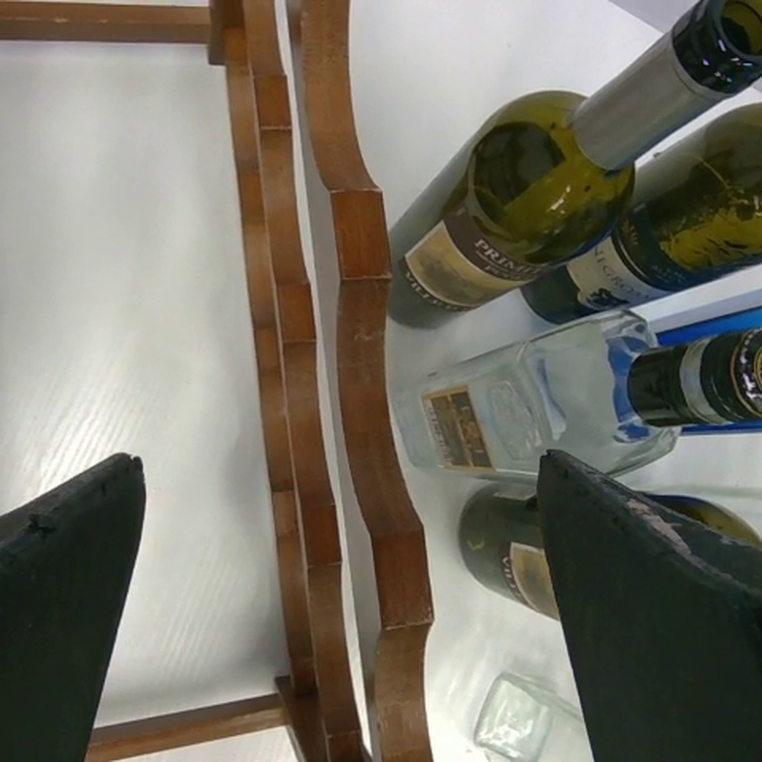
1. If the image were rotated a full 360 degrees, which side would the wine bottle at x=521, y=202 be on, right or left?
right
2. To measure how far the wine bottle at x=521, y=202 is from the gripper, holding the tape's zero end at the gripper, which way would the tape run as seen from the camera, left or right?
right
